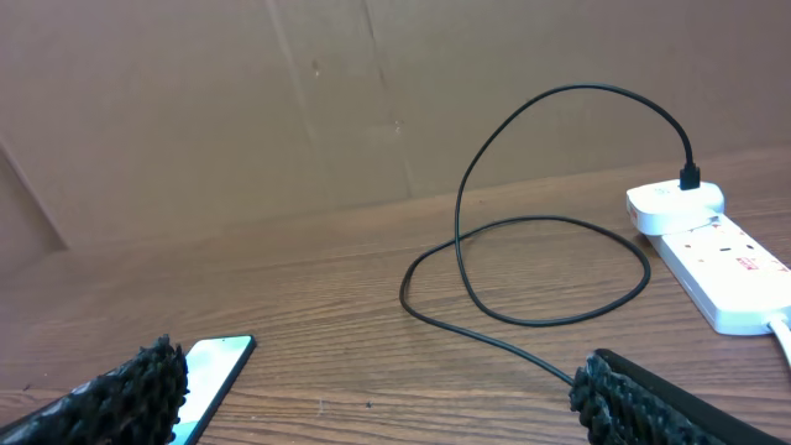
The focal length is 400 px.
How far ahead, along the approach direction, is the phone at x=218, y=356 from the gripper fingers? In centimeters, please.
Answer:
Around 23.9 centimeters to go.
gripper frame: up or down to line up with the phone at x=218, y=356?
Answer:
Shift down.
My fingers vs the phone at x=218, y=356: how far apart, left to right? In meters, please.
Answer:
0.178 meters to the left, roughly.
